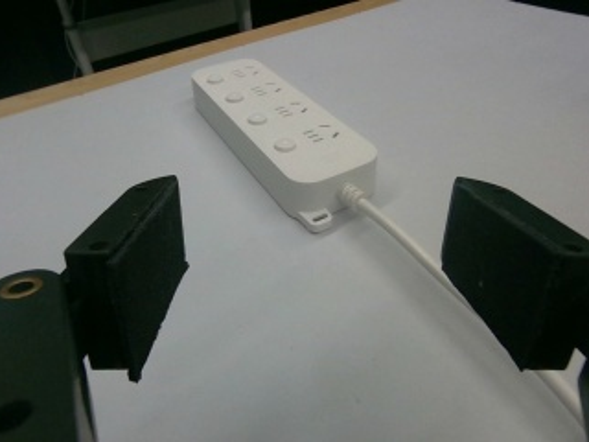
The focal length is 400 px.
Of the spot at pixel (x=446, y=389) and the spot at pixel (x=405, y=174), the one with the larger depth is the spot at pixel (x=405, y=174).
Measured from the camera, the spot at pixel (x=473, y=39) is 49.3 centimetres away.
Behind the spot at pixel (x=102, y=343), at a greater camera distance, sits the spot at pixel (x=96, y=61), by 158.7 centimetres.
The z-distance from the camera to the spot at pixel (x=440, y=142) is 32.7 centimetres.
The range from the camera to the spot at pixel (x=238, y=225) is 26.0 centimetres.
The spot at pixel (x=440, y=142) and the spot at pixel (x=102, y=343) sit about 30.7 centimetres from each other.
